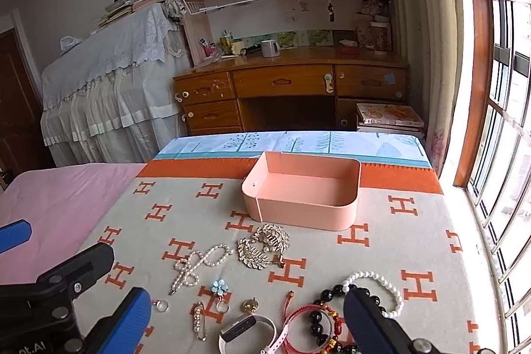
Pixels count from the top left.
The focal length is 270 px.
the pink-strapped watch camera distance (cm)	27.7
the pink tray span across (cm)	18.9
